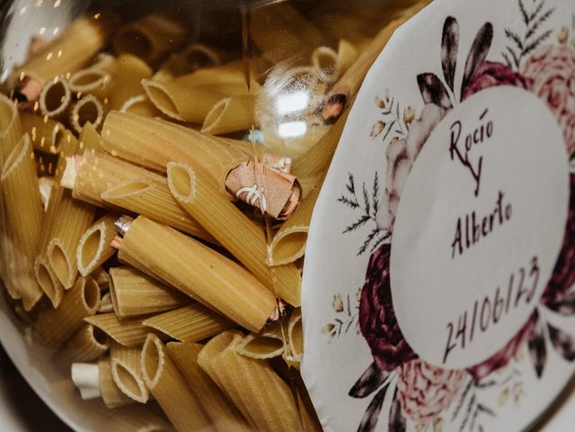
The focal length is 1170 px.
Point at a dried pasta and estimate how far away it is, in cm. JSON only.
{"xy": [197, 272], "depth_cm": 31.8}
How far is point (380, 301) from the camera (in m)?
0.353
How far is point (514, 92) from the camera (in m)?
0.404
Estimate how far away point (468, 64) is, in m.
0.374
